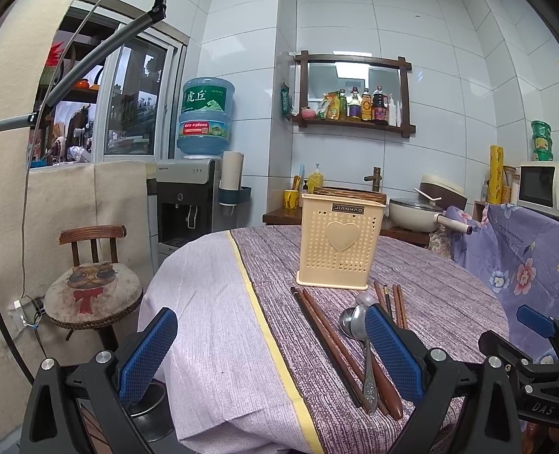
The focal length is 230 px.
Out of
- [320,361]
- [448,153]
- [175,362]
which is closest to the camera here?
[175,362]

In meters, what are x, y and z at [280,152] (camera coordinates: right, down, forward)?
(0.009, -0.417, 1.261)

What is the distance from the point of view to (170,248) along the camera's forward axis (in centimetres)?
103.7

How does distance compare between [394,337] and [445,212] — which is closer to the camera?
[394,337]

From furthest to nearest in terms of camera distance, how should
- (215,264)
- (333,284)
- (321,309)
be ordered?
(215,264) > (333,284) > (321,309)

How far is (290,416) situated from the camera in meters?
0.15

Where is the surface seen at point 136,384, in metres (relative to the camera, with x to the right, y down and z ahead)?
(-0.050, 0.055, 0.056)

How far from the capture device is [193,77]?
3.694 ft

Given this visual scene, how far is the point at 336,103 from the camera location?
124.5 centimetres

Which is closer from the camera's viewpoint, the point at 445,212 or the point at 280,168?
the point at 445,212

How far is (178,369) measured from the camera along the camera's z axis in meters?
0.19

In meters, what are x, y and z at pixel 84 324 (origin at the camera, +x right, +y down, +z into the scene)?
(-0.441, 0.214, 0.356)

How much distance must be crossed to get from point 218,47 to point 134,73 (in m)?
0.55

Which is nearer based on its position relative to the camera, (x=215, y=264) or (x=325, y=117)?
(x=215, y=264)

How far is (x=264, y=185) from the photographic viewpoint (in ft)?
3.77

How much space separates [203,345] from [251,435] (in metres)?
0.12

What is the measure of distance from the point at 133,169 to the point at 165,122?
1.124 ft

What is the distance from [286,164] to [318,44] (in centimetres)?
94.7

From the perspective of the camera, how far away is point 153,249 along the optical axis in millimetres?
1059

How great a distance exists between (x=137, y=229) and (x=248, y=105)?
82.4 centimetres

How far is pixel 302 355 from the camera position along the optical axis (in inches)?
9.00

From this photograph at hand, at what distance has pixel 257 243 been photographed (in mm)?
619

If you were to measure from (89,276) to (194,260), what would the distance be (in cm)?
39.8
